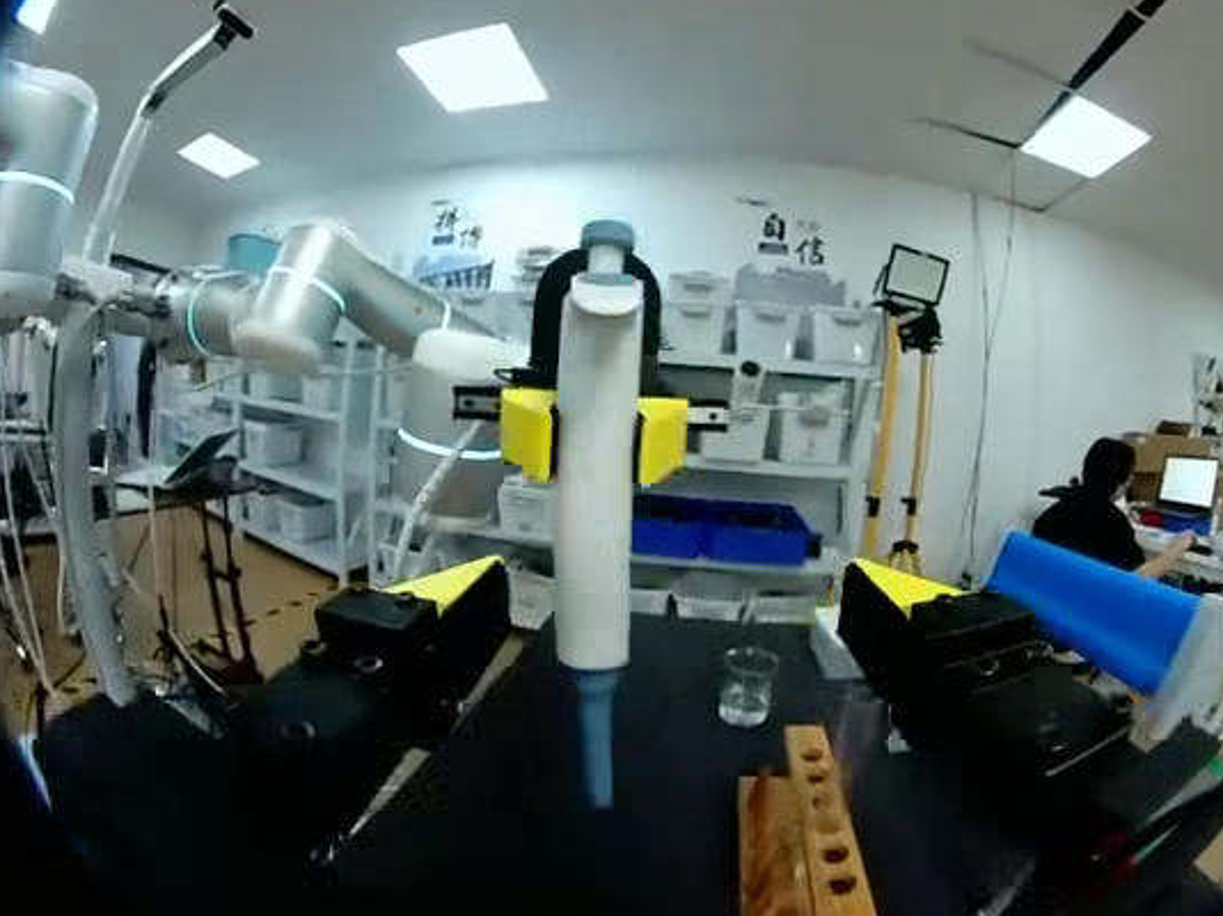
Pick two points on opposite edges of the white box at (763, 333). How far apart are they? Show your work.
Physical size ≈ 25.1 cm
Edges: (736, 328), (795, 340)
Size in pixels = √((795 - 736)² + (340 - 328)²) = 60 px
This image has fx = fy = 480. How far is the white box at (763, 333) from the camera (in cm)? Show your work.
Distance from the camera = focal length · physical size / size in pixels = 480 · 25.1 / 60 = 200.8 cm
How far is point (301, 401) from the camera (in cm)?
228.8
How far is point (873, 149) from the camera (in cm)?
226.8
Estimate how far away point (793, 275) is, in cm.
246.5
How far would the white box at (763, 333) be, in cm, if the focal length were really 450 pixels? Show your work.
Distance from the camera = focal length · physical size / size in pixels = 450 · 25.1 / 60 = 188.2 cm
